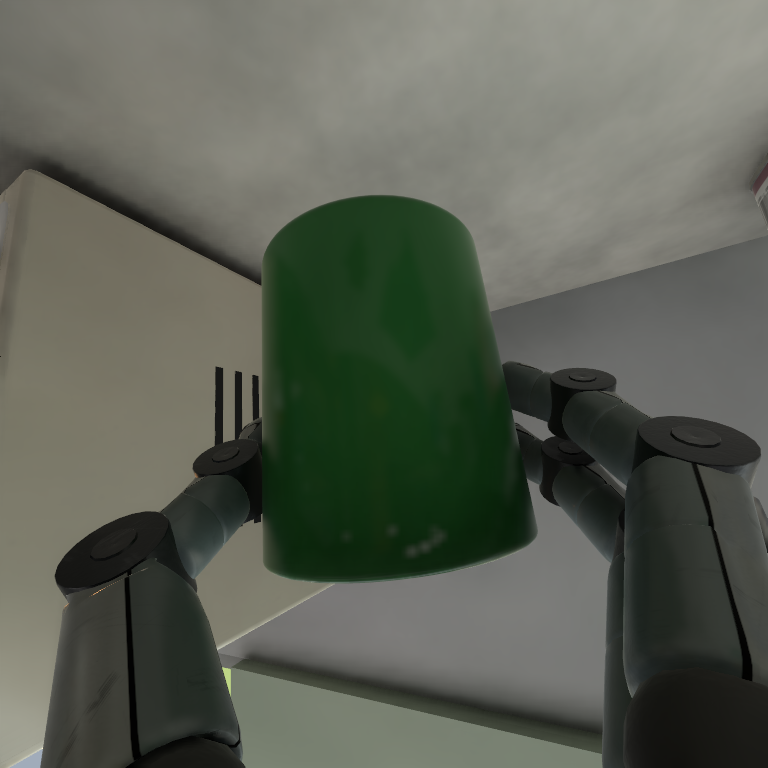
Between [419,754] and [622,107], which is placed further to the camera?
[419,754]

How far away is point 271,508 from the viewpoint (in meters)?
0.089

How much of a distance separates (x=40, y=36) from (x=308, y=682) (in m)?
0.736

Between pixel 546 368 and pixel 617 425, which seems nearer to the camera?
pixel 617 425

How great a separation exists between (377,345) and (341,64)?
151 mm

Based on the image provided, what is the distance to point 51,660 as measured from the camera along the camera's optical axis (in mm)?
148

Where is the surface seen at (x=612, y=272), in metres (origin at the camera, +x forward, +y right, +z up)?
(0.370, 0.237, 0.116)

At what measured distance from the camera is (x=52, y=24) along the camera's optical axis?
0.439ft

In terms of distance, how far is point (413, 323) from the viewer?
0.281 ft

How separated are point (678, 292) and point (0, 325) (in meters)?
0.601

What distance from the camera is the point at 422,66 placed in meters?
0.160

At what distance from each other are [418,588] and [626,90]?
572 mm

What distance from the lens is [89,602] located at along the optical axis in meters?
0.061

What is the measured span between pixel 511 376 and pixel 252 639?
0.770m

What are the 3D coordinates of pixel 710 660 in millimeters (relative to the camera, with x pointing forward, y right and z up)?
(35, 32, -27)

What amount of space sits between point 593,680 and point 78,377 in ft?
1.892

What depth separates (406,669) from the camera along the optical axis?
516mm

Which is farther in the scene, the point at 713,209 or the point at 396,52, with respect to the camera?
the point at 713,209

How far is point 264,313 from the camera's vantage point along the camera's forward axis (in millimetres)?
107

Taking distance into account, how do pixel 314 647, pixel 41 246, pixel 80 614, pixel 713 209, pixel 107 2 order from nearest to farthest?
pixel 80 614 → pixel 107 2 → pixel 41 246 → pixel 713 209 → pixel 314 647

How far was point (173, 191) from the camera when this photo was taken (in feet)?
0.704

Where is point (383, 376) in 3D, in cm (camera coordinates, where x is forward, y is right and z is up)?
(8.1, 0.0, 0.2)

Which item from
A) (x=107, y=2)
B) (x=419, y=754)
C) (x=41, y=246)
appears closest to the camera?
(x=107, y=2)
